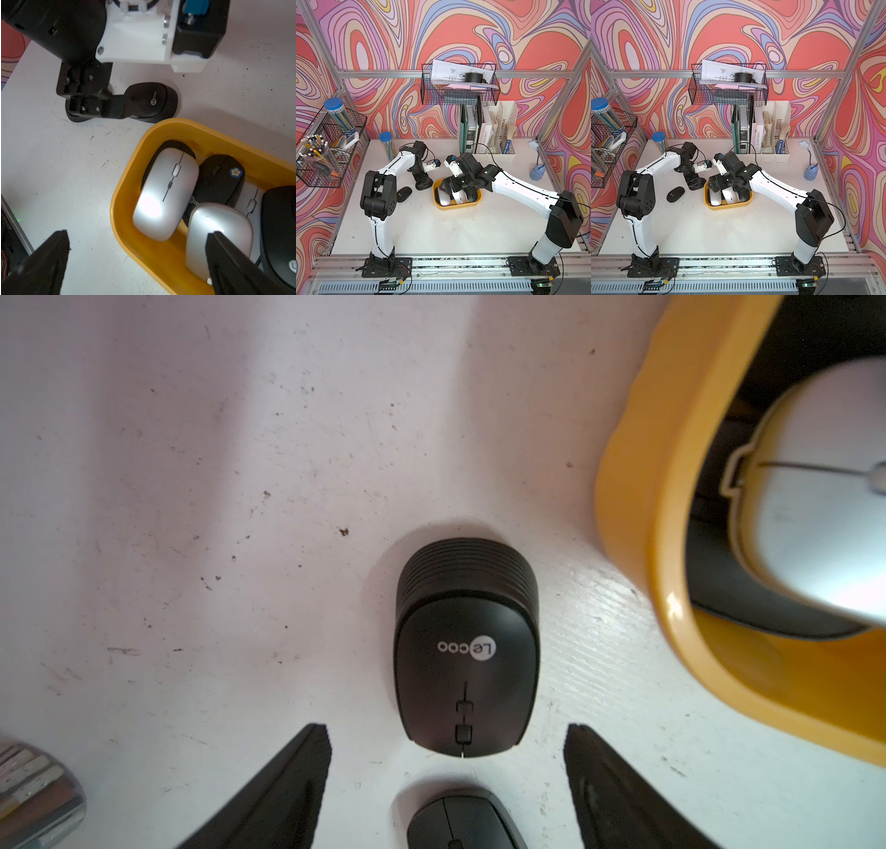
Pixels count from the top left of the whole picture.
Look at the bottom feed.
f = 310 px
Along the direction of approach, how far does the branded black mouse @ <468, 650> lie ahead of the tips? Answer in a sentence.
The fingertips would draw even with the branded black mouse @ <468, 650> after a forward move of 0.025 metres.
